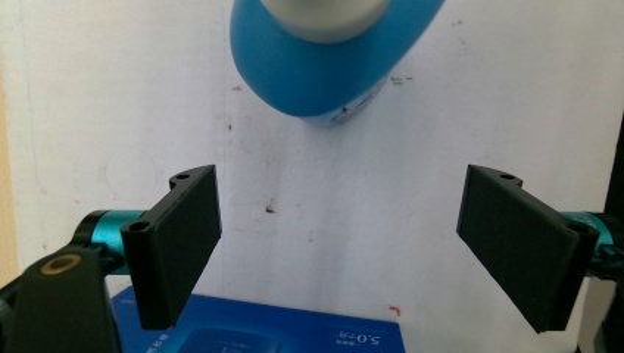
(1) What's the extra depth of pixel (315, 314) beyond pixel (551, 62)? Tell me briefly.
Solution: Close to 5.0 centimetres.
(2) Pixel (121, 218) further away than pixel (540, 77)?
Solution: No
(3) distance pixel (551, 62) and pixel (443, 224)
Tell me briefly.
Solution: Around 13.9 centimetres.
(4) Depth to pixel (215, 297), please. Answer in a sentence.
Solution: Its depth is about 28.7 centimetres.
